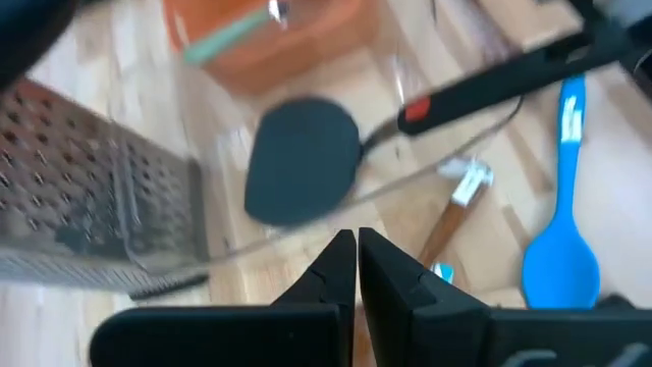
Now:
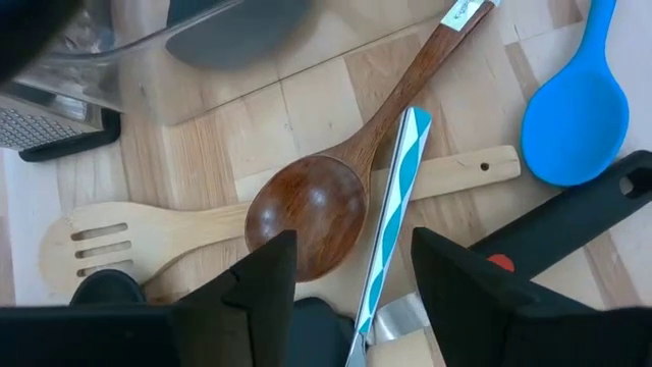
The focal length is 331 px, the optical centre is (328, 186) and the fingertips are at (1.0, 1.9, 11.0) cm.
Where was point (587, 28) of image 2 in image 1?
[557, 200]
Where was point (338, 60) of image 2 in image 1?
[377, 220]
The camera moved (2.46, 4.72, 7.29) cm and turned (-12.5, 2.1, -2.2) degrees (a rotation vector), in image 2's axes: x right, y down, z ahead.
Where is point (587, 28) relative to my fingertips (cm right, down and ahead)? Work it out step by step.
In image 1: (557, 200)
Lens distortion: small
With the camera's turn undone = (557, 200) rotated by (12.5, -2.1, 2.2) degrees = (543, 136)
Shift in y = 136 - 28 = 108 px
Pixels from centre = 136 - 186 = -50 px
Depth = (focal length * move down - pixels from centre * move ahead) / shift = (331 * 4.72 - (-50) * 7.29) / 108 = (1562.32 - (-364.5)) / 108 = 1926.82 / 108 = 17.8 cm
Right of the camera ~ 14.2 cm
Down from the camera ~ -8.7 cm
Offset = (right, down, depth) - fingertips = (14.2, -8.7, 17.8) - (1.0, 1.9, 11.0) = (13.2, -10.6, 6.8) cm
Between the fingers? no
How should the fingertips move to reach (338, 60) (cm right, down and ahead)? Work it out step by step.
In image 1: (377, 220)
Lens distortion: small
With the camera's turn undone = (377, 220) rotated by (12.5, -2.1, 2.2) degrees = (365, 149)
Shift in y = 149 - 60 = 89 px
Pixels from centre = 149 - 186 = -37 px
Depth = (focal length * move down - pixels from centre * move ahead) / shift = (331 * 4.72 - (-37) * 7.29) / 89 = (1562.32 - (-269.73)) / 89 = 1832.05 / 89 = 20.6 cm
Right of the camera = (x - centre x) * depth / focal length = (338 - 328) * 20.6 / 331 = 0.6 cm
Down from the camera = (y - centre y) * depth / focal length = (60 - 186) * 20.6 / 331 = -7.8 cm
Offset = (right, down, depth) - fingertips = (0.6, -7.8, 20.6) - (1.0, 1.9, 11.0) = (-0.4, -9.7, 9.6) cm
Between the fingers? no
